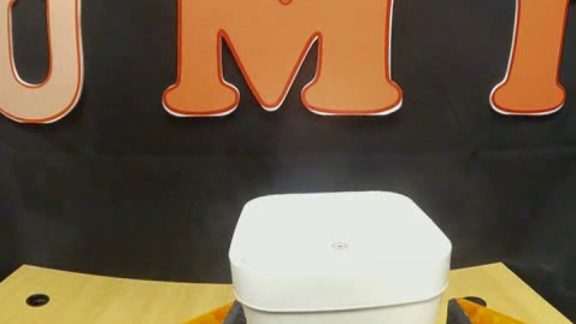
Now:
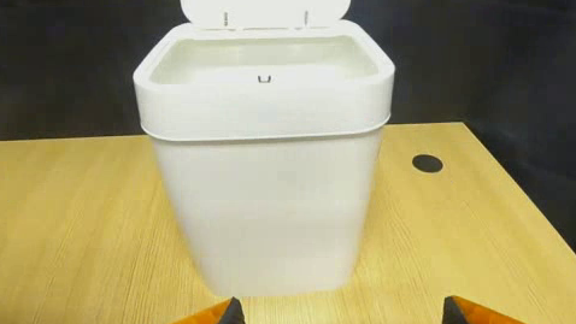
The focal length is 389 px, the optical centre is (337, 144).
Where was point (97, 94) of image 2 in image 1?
[157, 240]
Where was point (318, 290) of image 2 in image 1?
out of view
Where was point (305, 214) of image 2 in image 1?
out of view
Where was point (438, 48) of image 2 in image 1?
[477, 199]
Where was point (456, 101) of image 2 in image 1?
[494, 244]
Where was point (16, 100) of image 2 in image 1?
[73, 234]
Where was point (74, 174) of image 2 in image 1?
[132, 311]
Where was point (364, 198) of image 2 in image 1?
out of view
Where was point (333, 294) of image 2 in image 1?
out of view
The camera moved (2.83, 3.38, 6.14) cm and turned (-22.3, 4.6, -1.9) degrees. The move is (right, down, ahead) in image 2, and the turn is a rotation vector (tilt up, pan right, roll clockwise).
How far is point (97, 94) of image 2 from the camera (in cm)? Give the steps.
Same point in image 1: (157, 240)
Lens distortion: too large to triangulate
Estimated depth ≈ 55.5 cm
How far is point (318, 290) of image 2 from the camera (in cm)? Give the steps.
Same point in image 1: out of view, so can't triangulate
Estimated depth ≈ 39.5 cm
